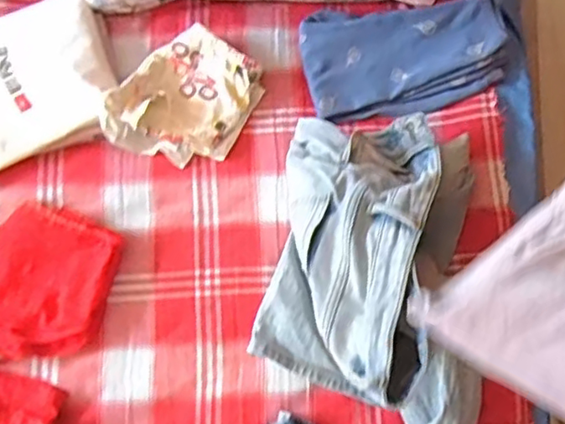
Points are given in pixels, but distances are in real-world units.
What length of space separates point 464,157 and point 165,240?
0.383 metres

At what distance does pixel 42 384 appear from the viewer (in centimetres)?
72.4

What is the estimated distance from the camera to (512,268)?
439mm

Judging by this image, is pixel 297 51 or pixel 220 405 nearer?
pixel 220 405

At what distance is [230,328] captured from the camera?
0.741 m

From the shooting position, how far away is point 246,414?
2.333ft

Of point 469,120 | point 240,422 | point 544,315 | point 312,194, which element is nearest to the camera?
point 544,315

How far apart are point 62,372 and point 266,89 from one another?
1.436 feet

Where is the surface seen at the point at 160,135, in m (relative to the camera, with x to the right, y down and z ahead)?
(-0.152, -0.095, 0.792)

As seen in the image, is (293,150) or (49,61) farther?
(49,61)

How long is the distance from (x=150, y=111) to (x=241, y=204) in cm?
16.1

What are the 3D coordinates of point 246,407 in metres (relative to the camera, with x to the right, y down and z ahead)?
(-0.043, 0.235, 0.714)

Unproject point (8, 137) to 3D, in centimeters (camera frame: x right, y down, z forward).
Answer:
(-33.8, -9.0, 79.5)

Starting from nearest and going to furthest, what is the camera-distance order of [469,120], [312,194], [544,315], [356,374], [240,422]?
[544,315] < [356,374] < [312,194] < [240,422] < [469,120]

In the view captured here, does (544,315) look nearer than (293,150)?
Yes

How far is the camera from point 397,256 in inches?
22.58

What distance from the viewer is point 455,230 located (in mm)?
706

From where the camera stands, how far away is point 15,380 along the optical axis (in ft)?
2.388

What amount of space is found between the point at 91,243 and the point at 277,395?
0.951 ft

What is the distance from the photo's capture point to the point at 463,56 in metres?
0.784

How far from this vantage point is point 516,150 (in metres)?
0.788

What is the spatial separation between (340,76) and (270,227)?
21.9cm

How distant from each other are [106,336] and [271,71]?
401mm
